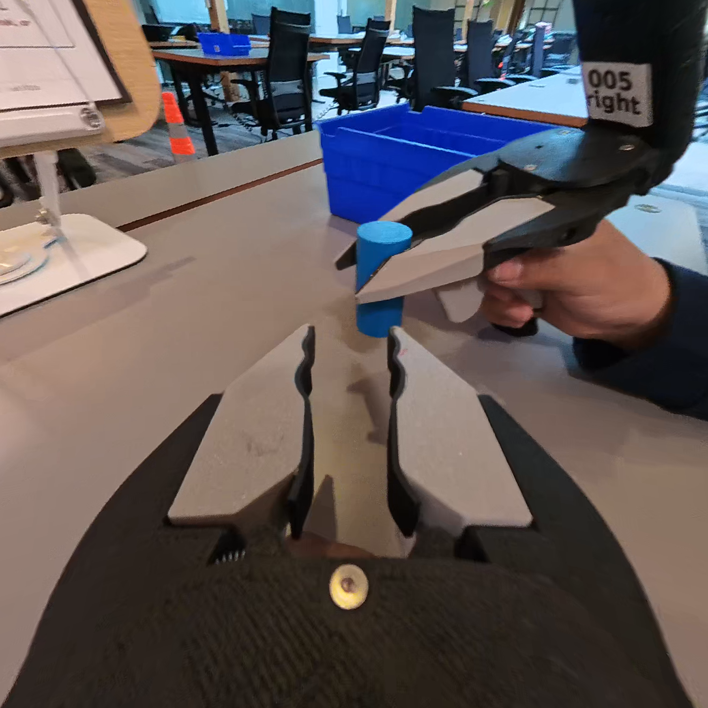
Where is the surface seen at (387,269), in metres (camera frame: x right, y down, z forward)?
(0.017, -0.042, 0.165)

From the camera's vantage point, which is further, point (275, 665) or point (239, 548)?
point (239, 548)

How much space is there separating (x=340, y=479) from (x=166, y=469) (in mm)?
126

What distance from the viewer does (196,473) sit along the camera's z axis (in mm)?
71

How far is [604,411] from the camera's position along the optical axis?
226mm

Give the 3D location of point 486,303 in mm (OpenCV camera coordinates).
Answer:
(94, -36, 232)

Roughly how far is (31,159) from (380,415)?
8.385 feet

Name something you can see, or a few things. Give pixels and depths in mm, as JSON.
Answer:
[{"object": "grey table", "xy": [216, 306], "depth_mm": 292}, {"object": "blue bin", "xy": [367, 171], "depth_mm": 369}]

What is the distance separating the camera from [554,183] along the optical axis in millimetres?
161

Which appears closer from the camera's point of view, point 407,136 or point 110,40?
point 110,40

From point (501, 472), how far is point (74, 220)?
0.520 m

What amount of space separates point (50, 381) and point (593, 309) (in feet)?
1.188

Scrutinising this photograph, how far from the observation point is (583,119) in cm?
128.5

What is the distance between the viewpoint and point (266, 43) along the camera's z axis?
3069mm

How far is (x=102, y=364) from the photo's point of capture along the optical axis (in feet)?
0.778

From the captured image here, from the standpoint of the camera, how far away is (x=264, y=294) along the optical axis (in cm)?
30.7

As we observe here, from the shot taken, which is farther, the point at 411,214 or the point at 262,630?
the point at 411,214

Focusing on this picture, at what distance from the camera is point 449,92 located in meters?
1.709
